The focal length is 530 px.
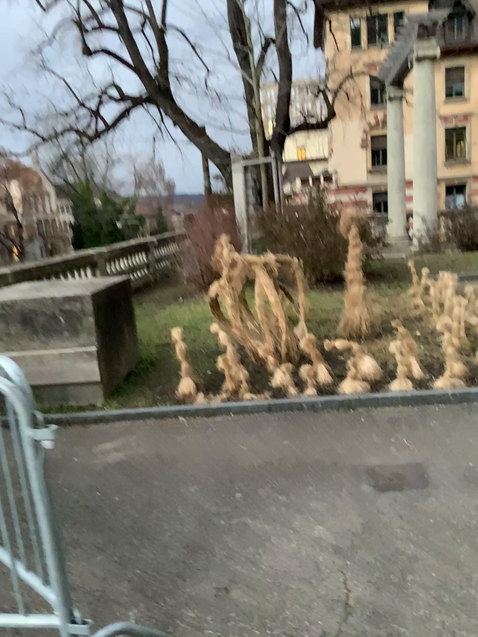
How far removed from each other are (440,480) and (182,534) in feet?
4.53

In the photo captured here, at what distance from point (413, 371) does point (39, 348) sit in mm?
3015

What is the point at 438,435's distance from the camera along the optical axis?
3.33 meters

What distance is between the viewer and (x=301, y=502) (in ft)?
8.91

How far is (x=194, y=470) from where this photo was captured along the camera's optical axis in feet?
10.5

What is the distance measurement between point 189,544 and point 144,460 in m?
1.03

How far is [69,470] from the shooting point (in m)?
3.35

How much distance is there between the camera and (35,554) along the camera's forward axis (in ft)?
5.89

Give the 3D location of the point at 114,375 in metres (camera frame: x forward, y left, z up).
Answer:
(4.67, 1.09, -0.57)

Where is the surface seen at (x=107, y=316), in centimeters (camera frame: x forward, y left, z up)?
(448, 111, -4)

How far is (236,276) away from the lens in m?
4.83

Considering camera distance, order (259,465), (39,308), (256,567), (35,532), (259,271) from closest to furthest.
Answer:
(35,532)
(256,567)
(259,465)
(39,308)
(259,271)

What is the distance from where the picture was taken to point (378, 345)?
442cm

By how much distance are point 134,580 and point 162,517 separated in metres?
0.47

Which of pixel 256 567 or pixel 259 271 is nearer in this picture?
pixel 256 567

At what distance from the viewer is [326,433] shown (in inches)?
140

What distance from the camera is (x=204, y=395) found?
4.36 m

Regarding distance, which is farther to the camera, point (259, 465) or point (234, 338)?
point (234, 338)

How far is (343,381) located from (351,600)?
219 centimetres

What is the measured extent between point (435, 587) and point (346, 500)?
28.3 inches

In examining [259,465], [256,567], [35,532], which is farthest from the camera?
[259,465]

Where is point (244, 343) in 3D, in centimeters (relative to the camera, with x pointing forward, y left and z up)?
(466, -5, -28)

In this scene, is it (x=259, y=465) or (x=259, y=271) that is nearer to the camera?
(x=259, y=465)
